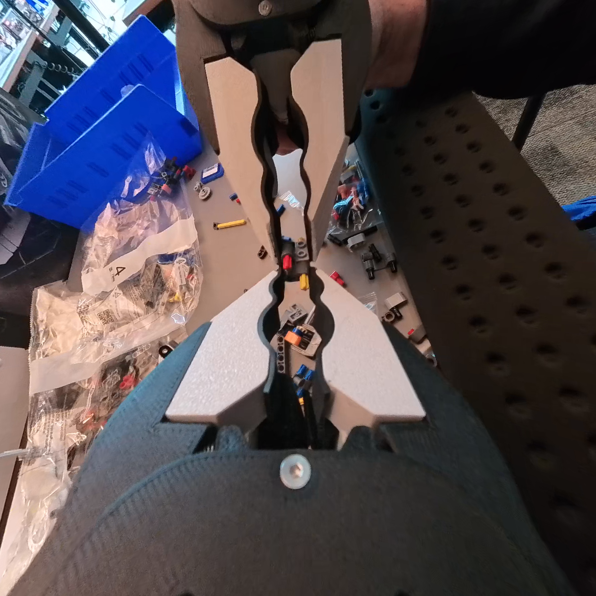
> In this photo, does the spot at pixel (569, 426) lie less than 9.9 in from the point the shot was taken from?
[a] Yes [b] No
a
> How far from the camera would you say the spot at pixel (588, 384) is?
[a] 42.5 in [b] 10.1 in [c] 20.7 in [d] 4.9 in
d
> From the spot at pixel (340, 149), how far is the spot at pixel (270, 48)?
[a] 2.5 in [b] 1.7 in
a
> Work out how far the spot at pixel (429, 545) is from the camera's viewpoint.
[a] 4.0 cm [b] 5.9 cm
a
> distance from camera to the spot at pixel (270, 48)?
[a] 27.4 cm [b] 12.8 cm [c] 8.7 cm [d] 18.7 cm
b
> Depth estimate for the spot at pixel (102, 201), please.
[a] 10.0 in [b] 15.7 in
b
